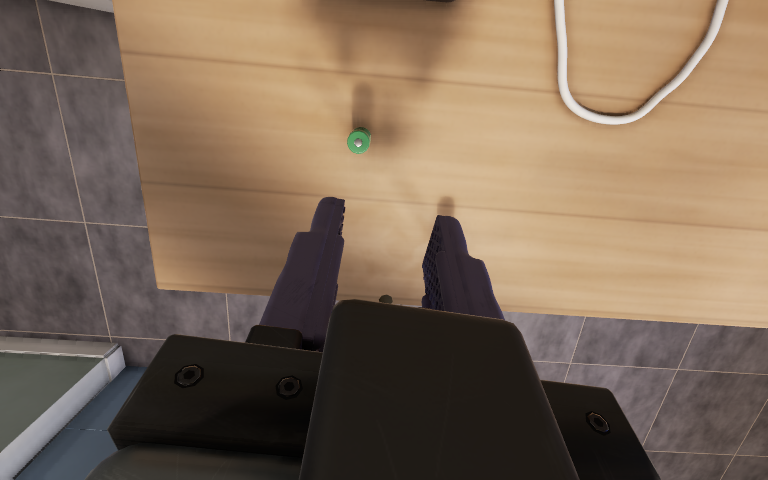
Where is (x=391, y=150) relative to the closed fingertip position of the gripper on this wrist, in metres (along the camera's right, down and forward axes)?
(0.005, -0.066, 0.113)

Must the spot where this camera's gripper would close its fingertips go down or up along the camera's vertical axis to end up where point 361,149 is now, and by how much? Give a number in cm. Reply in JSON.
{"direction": "up", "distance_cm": 5.4}

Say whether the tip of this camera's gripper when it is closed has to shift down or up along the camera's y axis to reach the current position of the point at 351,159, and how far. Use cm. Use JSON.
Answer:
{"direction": "up", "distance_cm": 5.9}

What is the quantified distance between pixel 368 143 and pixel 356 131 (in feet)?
0.034

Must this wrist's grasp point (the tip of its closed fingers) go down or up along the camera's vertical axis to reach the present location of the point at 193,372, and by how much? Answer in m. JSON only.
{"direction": "down", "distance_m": 0.027}

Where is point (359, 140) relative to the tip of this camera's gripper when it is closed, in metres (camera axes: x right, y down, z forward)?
(-0.016, -0.059, 0.061)

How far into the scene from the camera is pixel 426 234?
0.295 meters

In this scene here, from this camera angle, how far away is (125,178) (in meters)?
1.166

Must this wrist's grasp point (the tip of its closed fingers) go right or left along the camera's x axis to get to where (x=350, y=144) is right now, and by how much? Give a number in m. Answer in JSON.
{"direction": "left", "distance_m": 0.022}

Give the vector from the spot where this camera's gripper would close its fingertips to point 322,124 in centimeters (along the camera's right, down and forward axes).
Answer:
(-4.7, -8.3, 10.5)

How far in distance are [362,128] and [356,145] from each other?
2.8 centimetres

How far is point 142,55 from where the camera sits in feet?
0.806

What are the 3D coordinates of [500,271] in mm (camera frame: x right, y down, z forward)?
(102, 28, 308)

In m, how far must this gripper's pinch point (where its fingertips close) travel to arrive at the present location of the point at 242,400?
0.105

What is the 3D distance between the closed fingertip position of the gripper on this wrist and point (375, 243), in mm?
139

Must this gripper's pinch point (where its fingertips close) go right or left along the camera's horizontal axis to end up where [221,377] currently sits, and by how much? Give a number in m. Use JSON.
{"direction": "left", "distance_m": 0.030}

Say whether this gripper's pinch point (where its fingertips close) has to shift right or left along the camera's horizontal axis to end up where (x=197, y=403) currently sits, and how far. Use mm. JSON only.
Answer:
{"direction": "left", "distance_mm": 32}

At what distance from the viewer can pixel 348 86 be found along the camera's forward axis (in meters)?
0.255

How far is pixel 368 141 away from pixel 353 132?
11mm

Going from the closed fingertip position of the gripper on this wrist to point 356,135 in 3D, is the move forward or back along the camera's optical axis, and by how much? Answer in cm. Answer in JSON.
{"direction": "forward", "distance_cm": 6.1}
